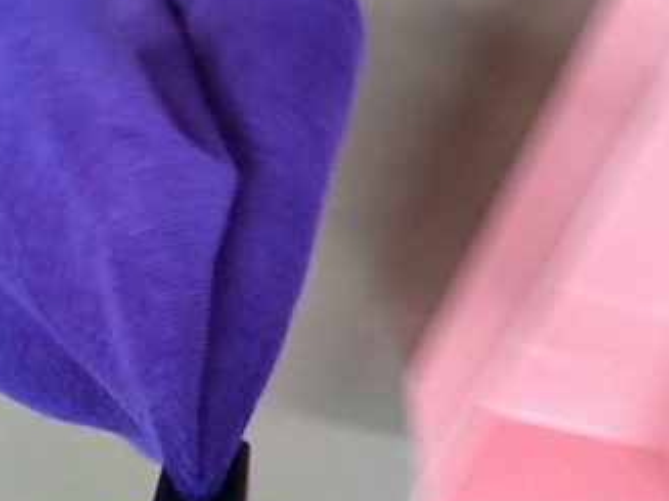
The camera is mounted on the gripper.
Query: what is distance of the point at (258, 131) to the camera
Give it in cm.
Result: Approx. 15.6 cm.
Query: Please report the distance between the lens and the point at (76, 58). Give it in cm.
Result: Approx. 15.6 cm.
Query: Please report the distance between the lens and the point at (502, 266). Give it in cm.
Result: Approx. 47.3 cm.
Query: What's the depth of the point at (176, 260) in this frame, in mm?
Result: Approx. 142 mm.
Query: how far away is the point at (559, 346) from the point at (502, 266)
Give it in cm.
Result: Approx. 10.4 cm.
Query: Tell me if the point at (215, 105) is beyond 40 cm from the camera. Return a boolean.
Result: False
